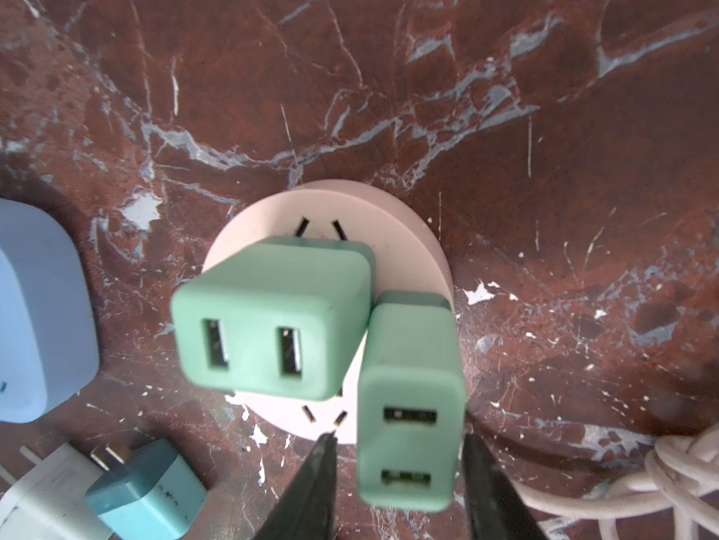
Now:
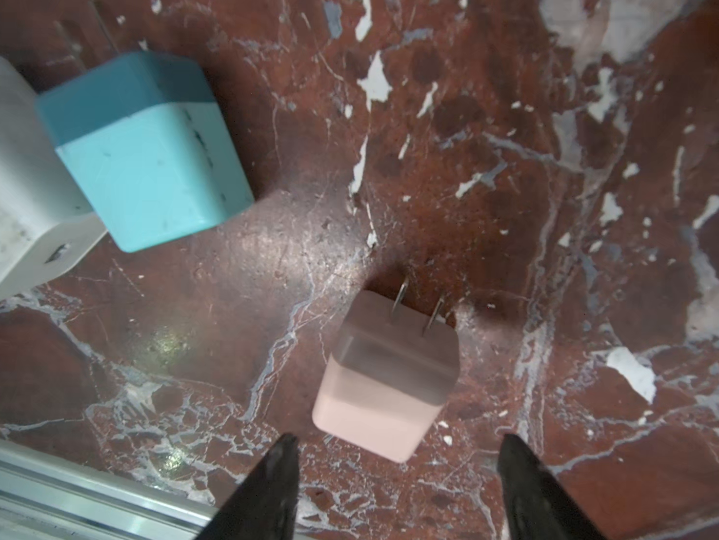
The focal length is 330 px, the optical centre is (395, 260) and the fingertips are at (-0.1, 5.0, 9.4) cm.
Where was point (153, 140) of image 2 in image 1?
[145, 509]
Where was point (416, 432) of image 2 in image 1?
out of view
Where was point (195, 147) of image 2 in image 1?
[166, 502]
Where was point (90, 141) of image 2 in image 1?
[114, 512]
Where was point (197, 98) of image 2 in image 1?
[166, 467]
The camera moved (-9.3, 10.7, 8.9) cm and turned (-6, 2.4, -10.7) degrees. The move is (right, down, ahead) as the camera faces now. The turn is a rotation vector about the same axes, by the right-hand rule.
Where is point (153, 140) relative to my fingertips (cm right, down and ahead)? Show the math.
Match in image 1: (145, 509)
Lens distortion: small, but non-square pixels can throw off triangulation
Estimated depth ≈ 8.9 cm
Right of the camera ≈ -6.5 cm
Down from the camera ≈ -3.0 cm
Offset = (right, down, depth) - fingertips = (-6.5, -3.0, 8.9) - (-0.1, 5.0, 9.4) = (-6.4, -8.0, -0.5) cm
Between the fingers? no
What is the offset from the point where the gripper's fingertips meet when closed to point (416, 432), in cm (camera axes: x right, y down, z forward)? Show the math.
Match in image 1: out of view, so can't triangulate
Estimated depth ≈ 11.3 cm
Right of the camera ≈ 0.7 cm
Down from the camera ≈ 5.5 cm
Offset = (right, down, depth) - fingertips = (0.7, 5.5, 11.3) - (-0.1, 5.0, 9.4) = (0.8, 0.5, 1.9) cm
Between the fingers? maybe
